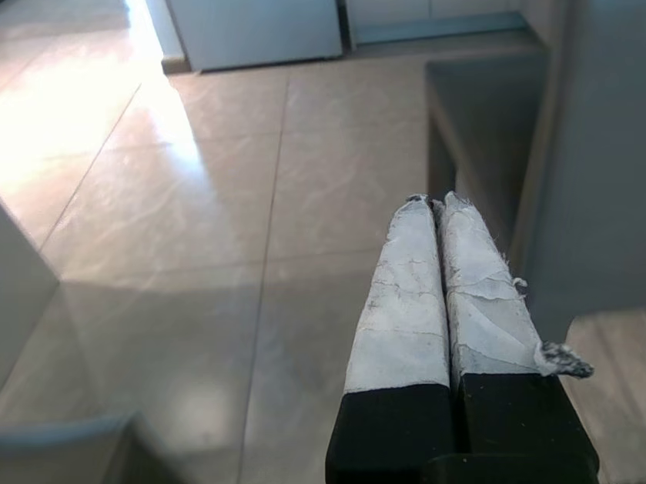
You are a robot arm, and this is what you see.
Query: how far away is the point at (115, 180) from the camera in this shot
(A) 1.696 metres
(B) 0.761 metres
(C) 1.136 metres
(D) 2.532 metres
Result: A
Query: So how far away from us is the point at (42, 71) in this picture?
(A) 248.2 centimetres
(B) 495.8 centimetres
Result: A
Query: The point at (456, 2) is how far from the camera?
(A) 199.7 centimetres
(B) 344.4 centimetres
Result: A
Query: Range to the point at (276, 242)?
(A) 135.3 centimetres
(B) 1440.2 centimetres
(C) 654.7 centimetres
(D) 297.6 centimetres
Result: A
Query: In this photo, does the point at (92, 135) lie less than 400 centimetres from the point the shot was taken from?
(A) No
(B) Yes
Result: B
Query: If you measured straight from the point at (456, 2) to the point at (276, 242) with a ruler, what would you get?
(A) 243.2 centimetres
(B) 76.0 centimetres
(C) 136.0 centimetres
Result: C
